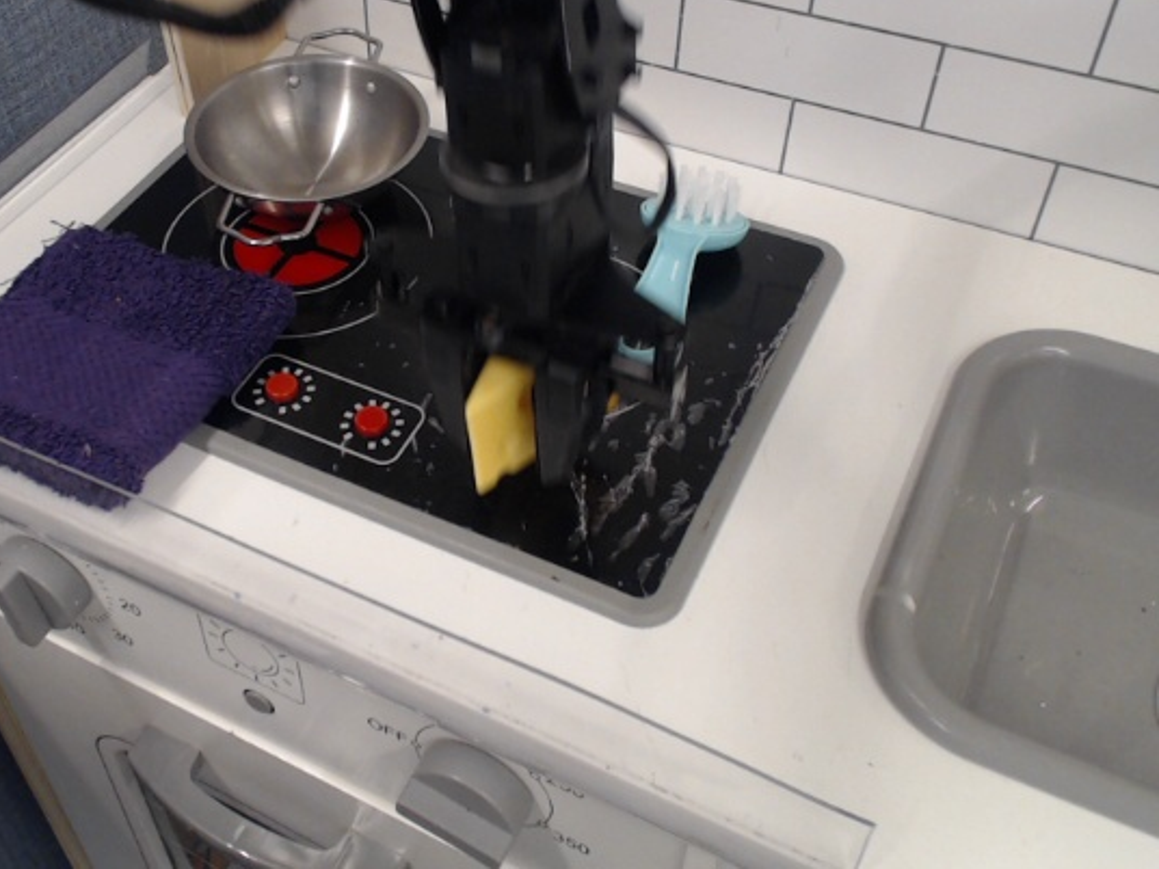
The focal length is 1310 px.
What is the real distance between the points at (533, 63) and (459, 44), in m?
0.021
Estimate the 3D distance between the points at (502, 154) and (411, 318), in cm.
8.5
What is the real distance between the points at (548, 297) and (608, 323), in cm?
1.9
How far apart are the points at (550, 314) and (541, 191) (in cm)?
4.4
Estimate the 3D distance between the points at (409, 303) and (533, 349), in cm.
4.3
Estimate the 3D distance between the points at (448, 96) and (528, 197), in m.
0.033
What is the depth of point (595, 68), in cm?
33.2
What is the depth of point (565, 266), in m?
0.377
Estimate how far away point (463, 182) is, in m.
0.344
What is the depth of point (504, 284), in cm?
37.3
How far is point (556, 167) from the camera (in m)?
0.346
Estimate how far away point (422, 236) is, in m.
0.402
